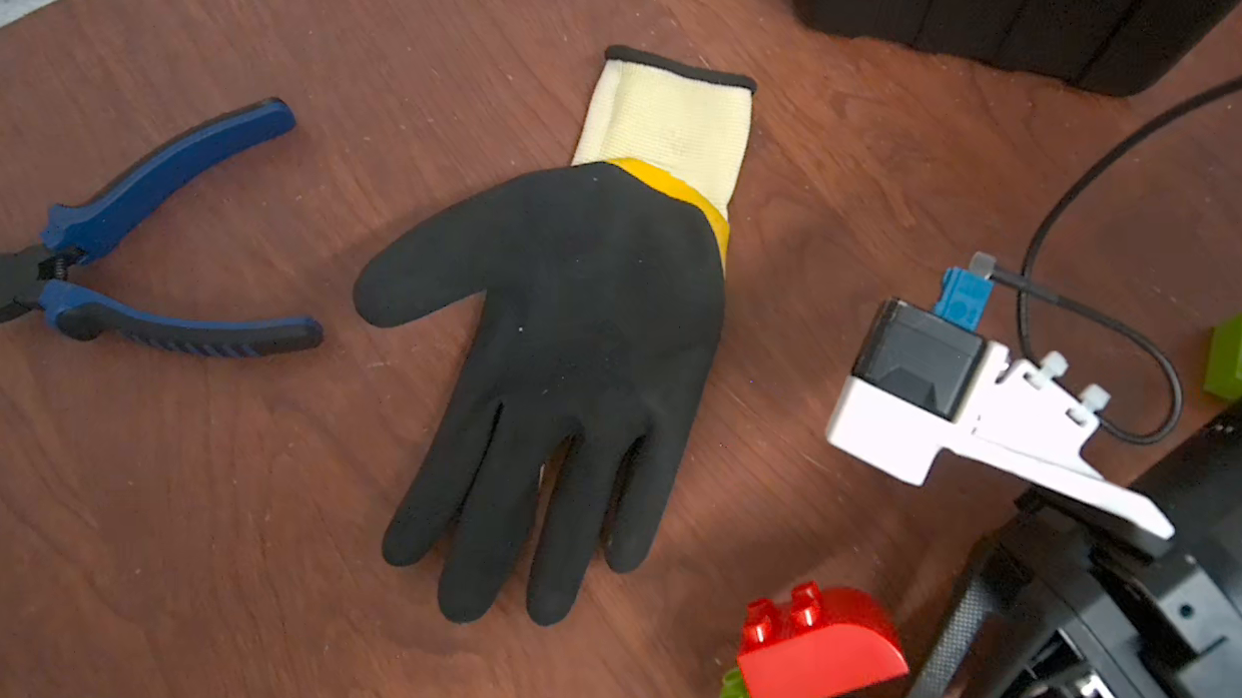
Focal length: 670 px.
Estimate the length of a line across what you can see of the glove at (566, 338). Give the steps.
True size ≈ 13.1 cm
Opposite edges: (357, 309), (711, 359)
Size in the image = √((711 - 357)² + (359 - 309)²) = 358 px
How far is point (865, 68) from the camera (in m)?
0.345
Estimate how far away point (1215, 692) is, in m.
0.150
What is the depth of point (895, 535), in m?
0.276
